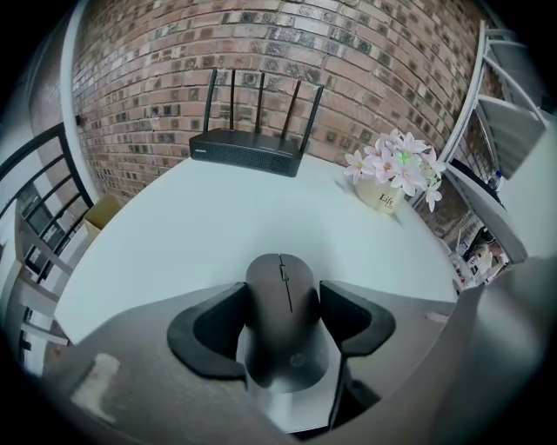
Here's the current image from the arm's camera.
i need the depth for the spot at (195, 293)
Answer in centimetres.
6.3 cm
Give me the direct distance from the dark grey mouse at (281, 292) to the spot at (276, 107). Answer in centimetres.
50.6 cm
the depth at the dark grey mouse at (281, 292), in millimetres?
83 mm
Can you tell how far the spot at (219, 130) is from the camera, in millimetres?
300 mm
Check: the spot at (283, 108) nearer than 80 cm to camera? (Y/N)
Y
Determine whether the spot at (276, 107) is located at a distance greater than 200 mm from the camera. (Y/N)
Y
